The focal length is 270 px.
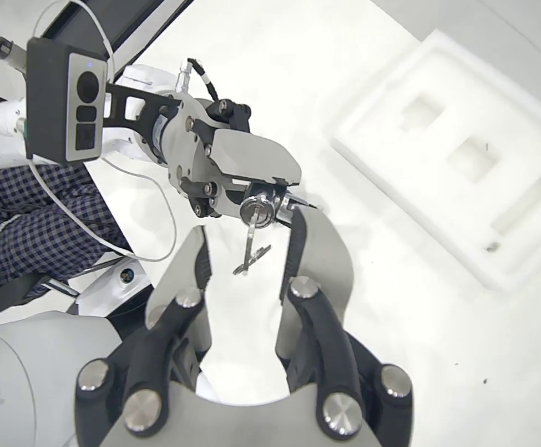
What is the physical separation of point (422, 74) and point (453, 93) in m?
0.050

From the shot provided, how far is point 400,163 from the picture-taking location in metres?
0.374

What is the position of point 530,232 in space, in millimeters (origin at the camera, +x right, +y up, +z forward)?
(327, -11, 331)

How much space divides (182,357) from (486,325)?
1.457 ft

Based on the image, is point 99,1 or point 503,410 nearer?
point 503,410

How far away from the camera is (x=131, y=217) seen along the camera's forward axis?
50.4 cm

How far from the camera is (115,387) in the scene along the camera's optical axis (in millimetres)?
64

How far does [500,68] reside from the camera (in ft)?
3.072

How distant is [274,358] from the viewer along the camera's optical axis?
421 millimetres

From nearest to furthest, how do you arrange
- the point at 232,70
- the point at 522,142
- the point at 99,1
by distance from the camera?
the point at 522,142
the point at 232,70
the point at 99,1

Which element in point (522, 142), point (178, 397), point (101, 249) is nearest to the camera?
point (178, 397)

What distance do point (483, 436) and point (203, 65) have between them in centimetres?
75.7

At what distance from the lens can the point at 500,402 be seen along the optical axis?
1.138 feet

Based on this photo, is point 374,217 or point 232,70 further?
point 232,70

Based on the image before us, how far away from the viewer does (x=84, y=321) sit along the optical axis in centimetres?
42.7

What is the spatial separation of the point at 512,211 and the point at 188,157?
1.314 feet

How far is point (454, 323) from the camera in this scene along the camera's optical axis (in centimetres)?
37.0

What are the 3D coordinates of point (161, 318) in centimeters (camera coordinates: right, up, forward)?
(-3.5, -2.9, 7.9)

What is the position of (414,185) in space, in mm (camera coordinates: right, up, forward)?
(193, 53, 367)

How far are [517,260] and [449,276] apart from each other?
0.263ft

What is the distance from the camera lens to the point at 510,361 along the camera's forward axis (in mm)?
350

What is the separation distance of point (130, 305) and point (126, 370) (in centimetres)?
85.0
